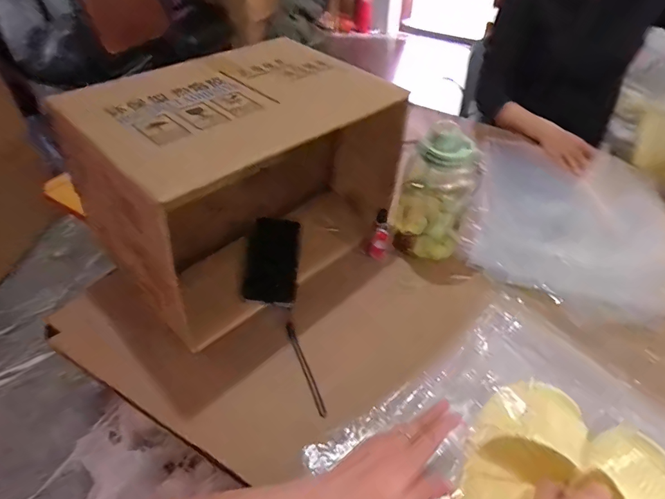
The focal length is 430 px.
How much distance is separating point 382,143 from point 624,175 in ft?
1.81

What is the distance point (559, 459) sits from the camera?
1.468ft

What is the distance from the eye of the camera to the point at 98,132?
0.57 meters

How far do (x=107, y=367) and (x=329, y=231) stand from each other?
41.3 cm

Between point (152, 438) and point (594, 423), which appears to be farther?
point (152, 438)

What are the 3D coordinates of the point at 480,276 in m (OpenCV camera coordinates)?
(0.216, 0.040, 0.631)

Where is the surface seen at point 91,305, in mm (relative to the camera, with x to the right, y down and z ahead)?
(-353, 82, 634)

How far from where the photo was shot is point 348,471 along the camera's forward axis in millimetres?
435

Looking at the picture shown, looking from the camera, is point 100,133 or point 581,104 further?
point 581,104

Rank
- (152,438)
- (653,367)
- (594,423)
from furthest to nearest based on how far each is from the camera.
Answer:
(152,438)
(653,367)
(594,423)

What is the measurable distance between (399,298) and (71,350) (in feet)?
1.61

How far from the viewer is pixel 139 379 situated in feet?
2.27

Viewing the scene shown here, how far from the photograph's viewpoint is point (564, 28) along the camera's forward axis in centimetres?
101.1

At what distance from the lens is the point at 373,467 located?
0.43m

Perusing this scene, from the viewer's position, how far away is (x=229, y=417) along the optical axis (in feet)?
1.88

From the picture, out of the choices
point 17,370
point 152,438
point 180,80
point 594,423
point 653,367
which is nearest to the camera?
point 594,423

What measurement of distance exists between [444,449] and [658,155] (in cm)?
93.9

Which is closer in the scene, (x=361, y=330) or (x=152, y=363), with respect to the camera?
(x=361, y=330)

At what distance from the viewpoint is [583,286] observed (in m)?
0.68

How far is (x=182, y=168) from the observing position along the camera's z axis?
2.366 ft

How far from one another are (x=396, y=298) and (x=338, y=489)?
0.875 ft

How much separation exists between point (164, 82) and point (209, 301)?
0.33m

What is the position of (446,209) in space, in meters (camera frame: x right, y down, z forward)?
(0.167, -0.059, 0.635)
